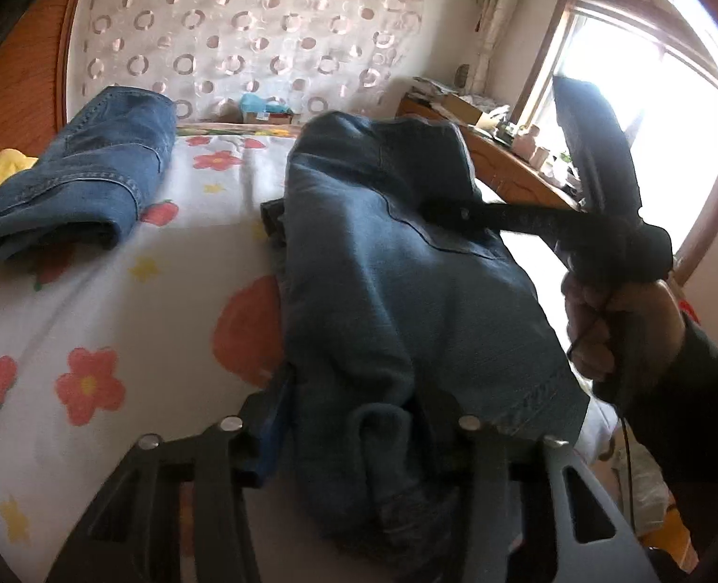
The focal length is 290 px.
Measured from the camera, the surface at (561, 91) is one hundred nine millimetres away.
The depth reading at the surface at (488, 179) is one thousand three hundred ninety-seven millimetres.
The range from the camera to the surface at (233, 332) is one hundred thirty-eight millimetres.
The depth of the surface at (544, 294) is two hundred seventy-four millimetres.
